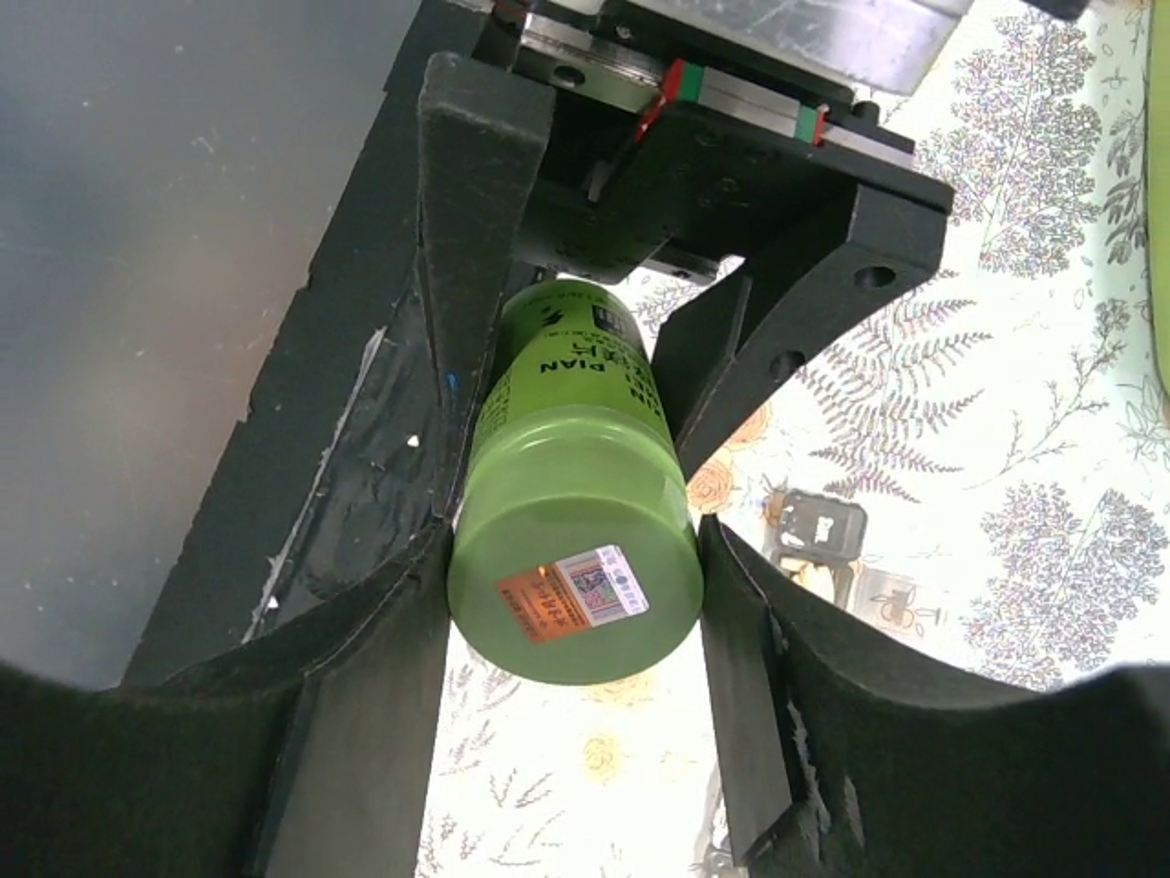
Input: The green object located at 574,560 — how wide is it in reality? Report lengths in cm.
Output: 4.4 cm
